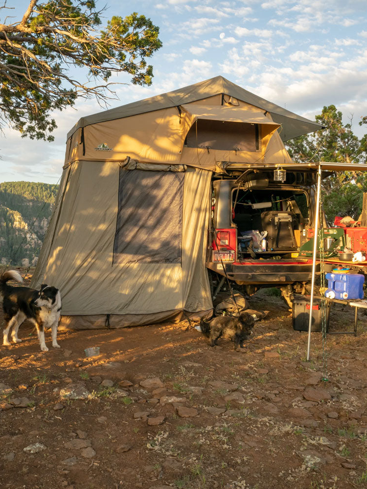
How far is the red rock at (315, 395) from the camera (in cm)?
402.7
